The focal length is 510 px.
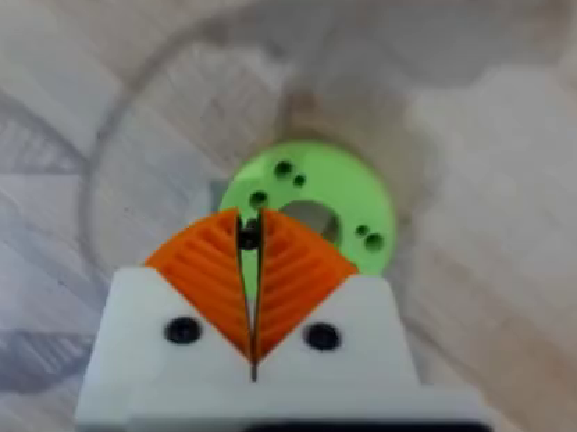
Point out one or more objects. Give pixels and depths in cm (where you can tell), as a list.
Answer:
- small dark screw [250,239]
- disc [346,189]: 24.7 cm

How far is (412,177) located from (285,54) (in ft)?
0.292

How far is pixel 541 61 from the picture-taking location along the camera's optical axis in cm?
24.9

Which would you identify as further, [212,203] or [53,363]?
[53,363]

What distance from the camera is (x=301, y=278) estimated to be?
0.165m

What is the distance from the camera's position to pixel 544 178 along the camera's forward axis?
0.882ft

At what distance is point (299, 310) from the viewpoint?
0.154m

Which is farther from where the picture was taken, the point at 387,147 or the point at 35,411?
the point at 35,411

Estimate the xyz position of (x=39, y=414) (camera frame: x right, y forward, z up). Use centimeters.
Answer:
(-15.4, 30.5, -12.4)

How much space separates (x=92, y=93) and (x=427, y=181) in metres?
0.175

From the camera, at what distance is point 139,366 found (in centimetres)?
12.3

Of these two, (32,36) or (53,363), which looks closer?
(32,36)

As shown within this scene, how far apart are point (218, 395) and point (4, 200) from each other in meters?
0.214

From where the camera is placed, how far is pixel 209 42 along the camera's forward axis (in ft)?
0.788

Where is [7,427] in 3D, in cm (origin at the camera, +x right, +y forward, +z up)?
(-17.6, 30.7, -13.3)

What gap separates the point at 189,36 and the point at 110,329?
15.8 centimetres

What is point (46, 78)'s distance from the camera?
242 millimetres

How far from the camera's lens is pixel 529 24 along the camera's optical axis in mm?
243
